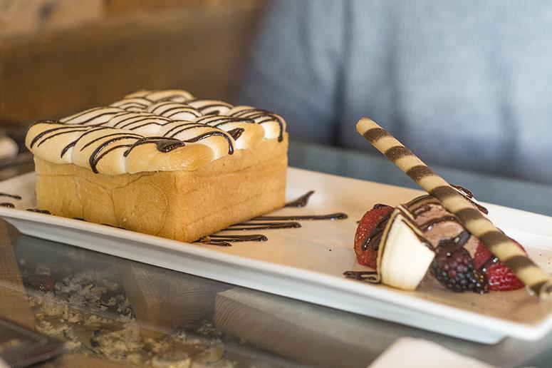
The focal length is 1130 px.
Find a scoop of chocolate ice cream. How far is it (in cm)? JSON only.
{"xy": [440, 225], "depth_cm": 46.2}
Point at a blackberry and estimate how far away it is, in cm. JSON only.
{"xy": [459, 271], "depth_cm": 45.0}
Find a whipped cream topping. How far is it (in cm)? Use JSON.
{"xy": [152, 133], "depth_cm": 55.0}
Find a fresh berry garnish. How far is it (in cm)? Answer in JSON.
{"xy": [370, 234], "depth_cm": 49.0}
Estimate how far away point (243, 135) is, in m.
0.558
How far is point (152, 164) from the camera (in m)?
0.513
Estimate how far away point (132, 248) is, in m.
0.497
